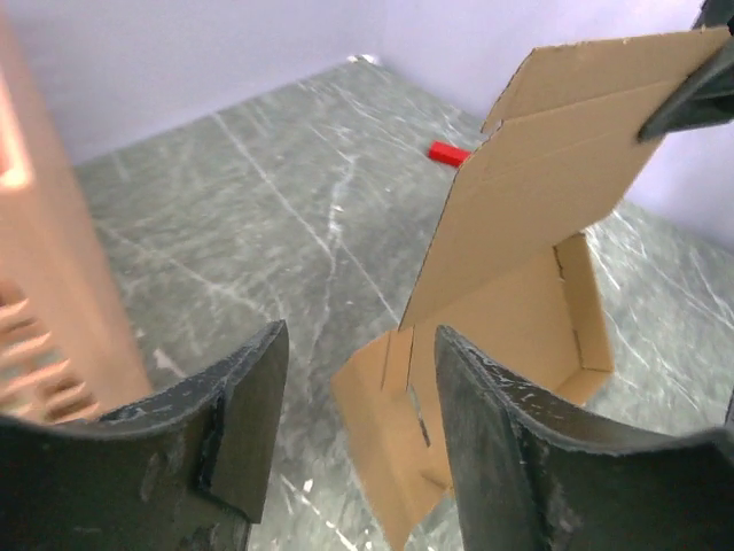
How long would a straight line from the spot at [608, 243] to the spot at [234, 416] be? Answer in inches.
roughly 23.5in
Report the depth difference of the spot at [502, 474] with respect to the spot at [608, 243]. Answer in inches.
roughly -19.7in
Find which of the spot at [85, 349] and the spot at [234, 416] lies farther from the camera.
the spot at [85, 349]
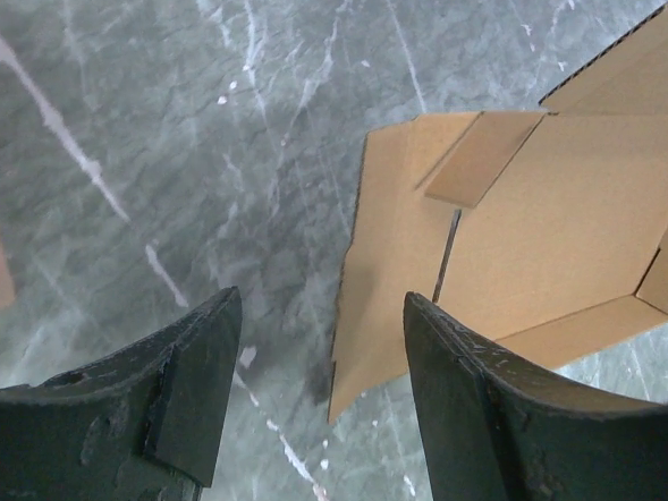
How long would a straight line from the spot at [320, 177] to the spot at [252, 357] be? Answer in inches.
roughly 3.8in
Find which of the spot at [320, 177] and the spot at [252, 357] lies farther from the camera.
the spot at [320, 177]
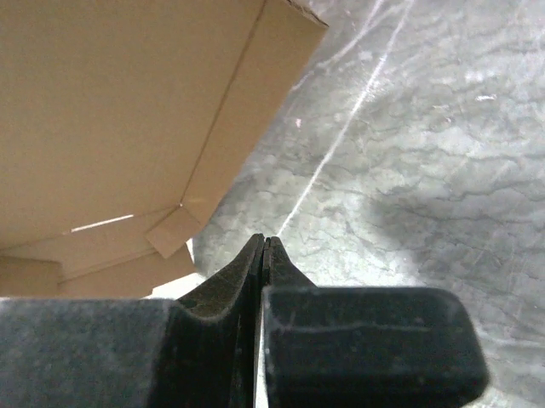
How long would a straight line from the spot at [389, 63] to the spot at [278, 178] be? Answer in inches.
roughly 3.7in
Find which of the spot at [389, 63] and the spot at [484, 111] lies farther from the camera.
the spot at [389, 63]
